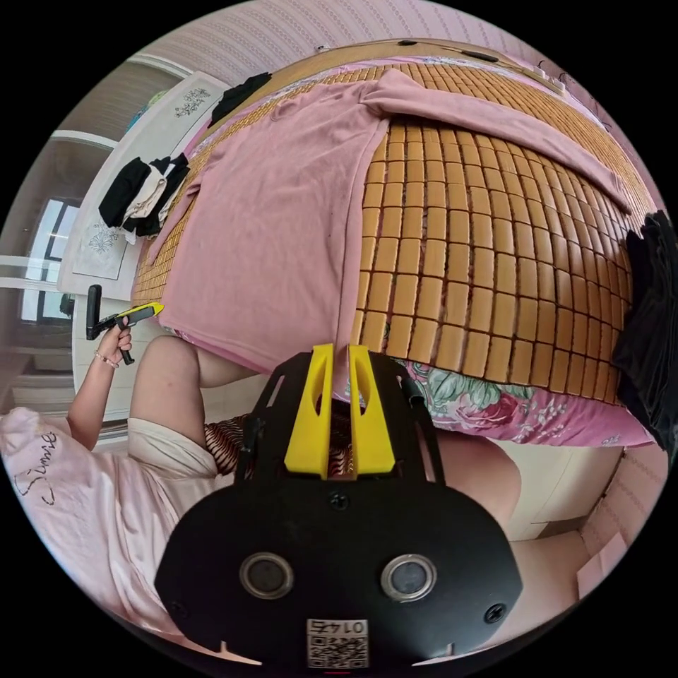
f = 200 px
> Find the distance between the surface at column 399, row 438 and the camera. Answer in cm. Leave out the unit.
6.6
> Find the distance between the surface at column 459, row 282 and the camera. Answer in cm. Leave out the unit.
15.7
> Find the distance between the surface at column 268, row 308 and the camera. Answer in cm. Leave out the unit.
23.2
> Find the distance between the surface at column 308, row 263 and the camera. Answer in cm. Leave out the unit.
21.0
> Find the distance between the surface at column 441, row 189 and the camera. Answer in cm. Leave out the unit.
15.6
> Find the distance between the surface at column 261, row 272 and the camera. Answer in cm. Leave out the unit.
24.0
